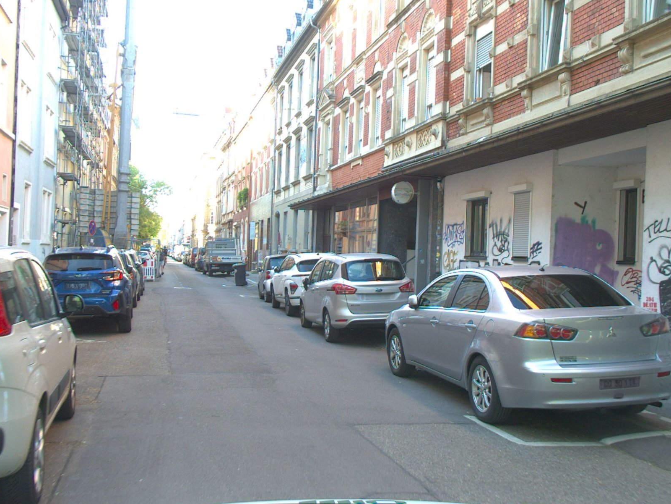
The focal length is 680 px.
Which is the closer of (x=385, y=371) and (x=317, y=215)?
(x=385, y=371)

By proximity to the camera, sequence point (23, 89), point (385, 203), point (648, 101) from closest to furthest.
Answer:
point (648, 101) → point (385, 203) → point (23, 89)

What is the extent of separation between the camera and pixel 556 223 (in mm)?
12705

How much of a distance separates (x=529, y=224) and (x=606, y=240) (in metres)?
1.46

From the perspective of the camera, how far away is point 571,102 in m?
12.0

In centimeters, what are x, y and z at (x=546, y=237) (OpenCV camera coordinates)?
(397, -26, 1286)

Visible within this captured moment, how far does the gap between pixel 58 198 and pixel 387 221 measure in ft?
62.7

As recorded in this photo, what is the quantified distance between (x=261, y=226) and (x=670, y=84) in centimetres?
4133

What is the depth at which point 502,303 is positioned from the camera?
6.69 meters

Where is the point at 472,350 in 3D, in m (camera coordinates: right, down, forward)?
(1.41, 0.97, 7.06)

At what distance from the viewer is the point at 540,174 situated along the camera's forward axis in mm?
13132

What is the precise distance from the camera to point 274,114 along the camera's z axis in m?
45.7

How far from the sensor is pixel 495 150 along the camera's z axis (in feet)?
42.6

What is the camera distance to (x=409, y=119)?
19.9 meters

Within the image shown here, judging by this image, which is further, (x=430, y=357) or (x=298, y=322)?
(x=298, y=322)

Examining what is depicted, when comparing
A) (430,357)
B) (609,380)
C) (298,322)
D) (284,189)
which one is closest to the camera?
(609,380)

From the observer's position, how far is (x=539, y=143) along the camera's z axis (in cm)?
1220

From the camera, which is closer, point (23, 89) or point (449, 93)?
point (449, 93)

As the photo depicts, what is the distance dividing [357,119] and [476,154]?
12696mm

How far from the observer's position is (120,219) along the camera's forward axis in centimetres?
3464

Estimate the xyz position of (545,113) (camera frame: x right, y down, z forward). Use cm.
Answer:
(400, -252, 1299)

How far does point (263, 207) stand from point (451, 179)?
31.5 metres

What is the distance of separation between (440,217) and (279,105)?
2724 centimetres
